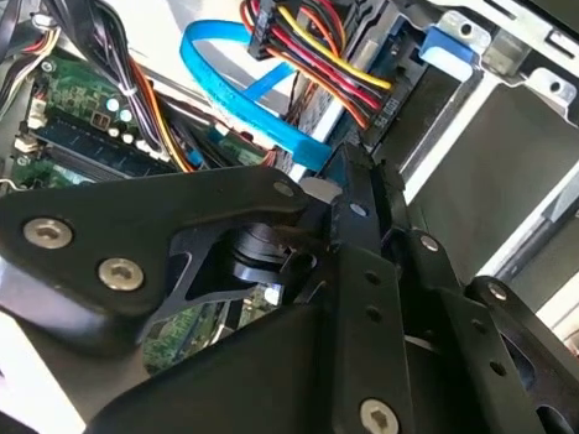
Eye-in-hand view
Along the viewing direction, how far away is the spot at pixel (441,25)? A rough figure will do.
14cm
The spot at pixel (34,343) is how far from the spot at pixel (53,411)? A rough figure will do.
1cm
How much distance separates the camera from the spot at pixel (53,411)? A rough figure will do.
7cm
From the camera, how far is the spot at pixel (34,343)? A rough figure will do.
7cm
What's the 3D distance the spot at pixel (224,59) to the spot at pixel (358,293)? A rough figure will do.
26cm
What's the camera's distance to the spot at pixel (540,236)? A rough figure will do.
17cm
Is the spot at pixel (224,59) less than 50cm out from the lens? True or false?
true
